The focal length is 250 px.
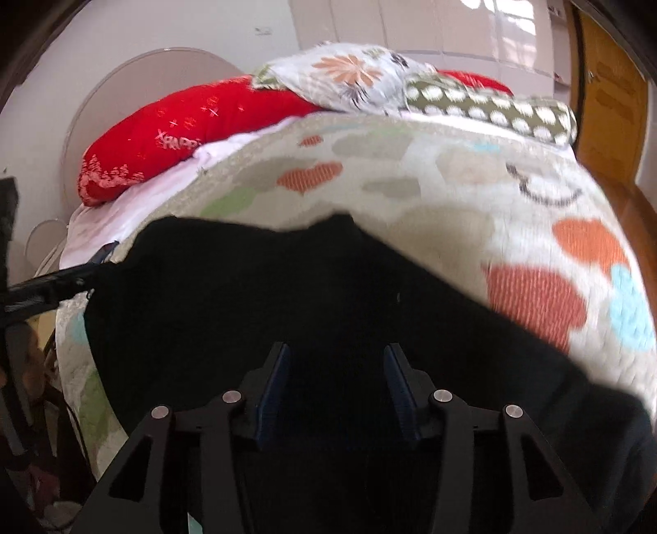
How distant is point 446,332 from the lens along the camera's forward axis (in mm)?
131

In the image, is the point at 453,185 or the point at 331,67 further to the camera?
the point at 331,67

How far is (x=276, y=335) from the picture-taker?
0.146 meters

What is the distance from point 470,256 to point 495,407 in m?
0.115

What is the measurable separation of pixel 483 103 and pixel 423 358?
551mm

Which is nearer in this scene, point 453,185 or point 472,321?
point 472,321

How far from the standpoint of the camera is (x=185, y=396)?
0.126m

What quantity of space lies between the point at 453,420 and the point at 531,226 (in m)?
0.209

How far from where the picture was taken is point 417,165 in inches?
11.43

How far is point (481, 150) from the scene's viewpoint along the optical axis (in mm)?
308

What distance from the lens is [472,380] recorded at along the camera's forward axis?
0.111 m

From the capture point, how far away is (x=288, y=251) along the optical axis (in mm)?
187

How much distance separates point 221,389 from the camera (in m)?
0.129

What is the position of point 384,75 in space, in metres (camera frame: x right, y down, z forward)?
(0.138, -0.578, 0.518)

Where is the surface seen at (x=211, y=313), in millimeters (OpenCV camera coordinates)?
(-88, 21, 164)

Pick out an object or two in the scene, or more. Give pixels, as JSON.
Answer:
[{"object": "headboard", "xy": [136, 95]}]

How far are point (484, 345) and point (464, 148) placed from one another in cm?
33.4

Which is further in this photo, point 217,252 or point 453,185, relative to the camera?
point 453,185
